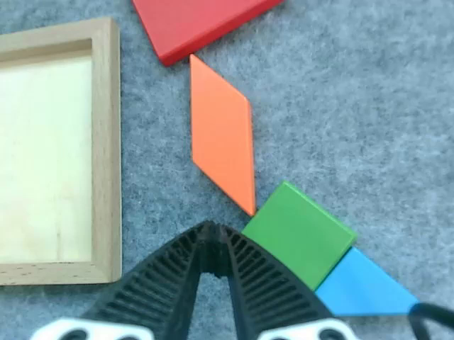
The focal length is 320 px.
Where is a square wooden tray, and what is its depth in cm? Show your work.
Location: (60, 173)
Edge pixels: (60, 25), (60, 283)
Apparent size = 283 - 25 = 258 px
Real size: about 12.2 cm
Distance from the camera = focal length * real size / apparent size = 320 * 12.2 / 258 = 15.1 cm
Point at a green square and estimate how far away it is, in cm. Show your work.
Location: (301, 235)
Edge pixels: (264, 204), (336, 263)
Apparent size = sqrt((336 - 264)^2 + (263 - 204)^2) = 93 px
Real size: about 3.4 cm
Distance from the camera = focal length * real size / apparent size = 320 * 3.4 / 93 = 11.7 cm
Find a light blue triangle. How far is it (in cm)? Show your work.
Location: (358, 290)
Edge pixels: (349, 315), (385, 273)
Apparent size = sqrt((385 - 349)^2 + (315 - 273)^2) = 55 px
Real size: about 2.0 cm
Distance from the camera = focal length * real size / apparent size = 320 * 2.0 / 55 = 11.6 cm
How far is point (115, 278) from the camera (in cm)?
13.8
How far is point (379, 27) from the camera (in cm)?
13.9
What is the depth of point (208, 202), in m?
0.14
